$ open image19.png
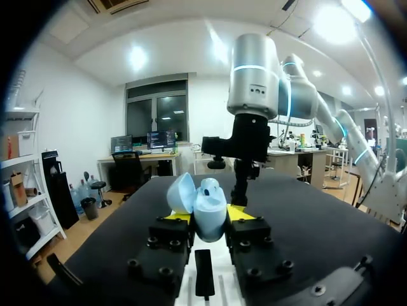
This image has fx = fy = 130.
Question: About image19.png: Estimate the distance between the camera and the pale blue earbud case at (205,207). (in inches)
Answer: ~3.5 inches.

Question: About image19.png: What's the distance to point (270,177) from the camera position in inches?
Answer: ~22.3 inches.

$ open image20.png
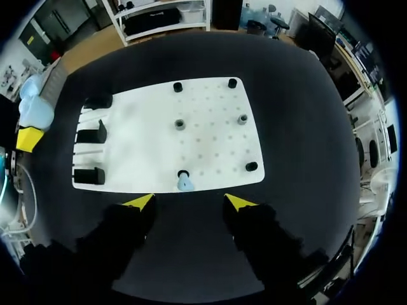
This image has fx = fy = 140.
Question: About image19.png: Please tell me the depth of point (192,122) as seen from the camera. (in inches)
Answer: ~108.7 inches.

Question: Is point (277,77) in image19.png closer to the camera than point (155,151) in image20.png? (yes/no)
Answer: No.

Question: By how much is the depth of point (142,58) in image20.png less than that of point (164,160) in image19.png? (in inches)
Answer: 76.9 inches.

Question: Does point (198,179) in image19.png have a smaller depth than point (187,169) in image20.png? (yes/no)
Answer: No.

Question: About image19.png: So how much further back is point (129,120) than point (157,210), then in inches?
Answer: ~96.5 inches.

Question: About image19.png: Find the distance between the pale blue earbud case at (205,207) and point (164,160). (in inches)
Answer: ~87.2 inches.

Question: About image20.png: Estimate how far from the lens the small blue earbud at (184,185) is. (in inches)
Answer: ~4.7 inches.

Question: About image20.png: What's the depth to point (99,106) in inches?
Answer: ~6.6 inches.

